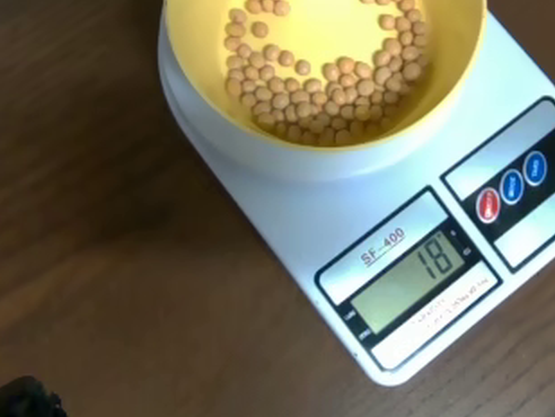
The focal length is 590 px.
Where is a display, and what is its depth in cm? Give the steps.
Pixel: (426, 266)
Edges: (363, 317), (452, 246)
Apparent size = sqrt((452 - 363)**2 + (317 - 246)**2) = 114 px
True size ~ 5.1 cm
Distance from the camera = focal length * true size / apparent size = 590 * 5.1 / 114 = 26.4 cm
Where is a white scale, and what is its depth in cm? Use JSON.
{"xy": [440, 229], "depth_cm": 26.5}
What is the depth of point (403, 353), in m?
0.26
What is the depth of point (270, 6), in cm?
25.9
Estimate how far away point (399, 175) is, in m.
0.27
